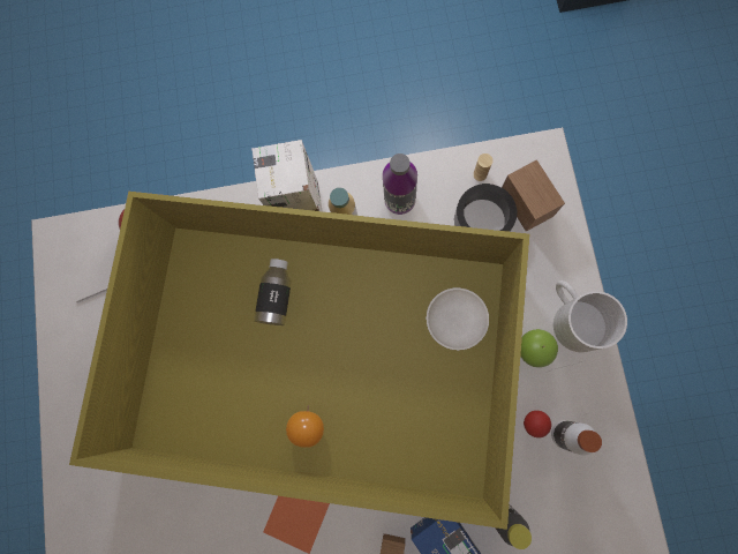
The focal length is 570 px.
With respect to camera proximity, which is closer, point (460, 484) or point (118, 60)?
point (460, 484)

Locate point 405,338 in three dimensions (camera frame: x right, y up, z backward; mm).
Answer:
(61, -104, -963)

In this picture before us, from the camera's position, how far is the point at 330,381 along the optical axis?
0.96 m

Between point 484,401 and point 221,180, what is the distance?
1.14 meters

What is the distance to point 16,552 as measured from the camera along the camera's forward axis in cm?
155.9

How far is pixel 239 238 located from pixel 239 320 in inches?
5.77

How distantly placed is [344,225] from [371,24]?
47.09 inches

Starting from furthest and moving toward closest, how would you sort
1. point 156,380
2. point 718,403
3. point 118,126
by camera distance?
point 118,126, point 718,403, point 156,380

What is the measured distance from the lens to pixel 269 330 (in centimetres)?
97.8

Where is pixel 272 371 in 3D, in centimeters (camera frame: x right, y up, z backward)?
(-16.3, -15.9, -96.4)

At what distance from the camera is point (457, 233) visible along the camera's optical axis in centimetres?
83.2

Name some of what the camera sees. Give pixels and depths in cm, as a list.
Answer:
- cylinder (482,166): 95.0 cm
- ball (537,424): 88.6 cm
- tile (296,522): 91.5 cm
- bottle (575,438): 81.7 cm

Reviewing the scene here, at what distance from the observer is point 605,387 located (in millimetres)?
932

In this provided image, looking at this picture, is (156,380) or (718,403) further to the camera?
(718,403)

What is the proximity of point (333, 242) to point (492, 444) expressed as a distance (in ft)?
1.37

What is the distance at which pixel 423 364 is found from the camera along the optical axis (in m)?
0.95

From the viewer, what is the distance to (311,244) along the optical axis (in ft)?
3.29

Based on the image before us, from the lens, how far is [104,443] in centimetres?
86.0
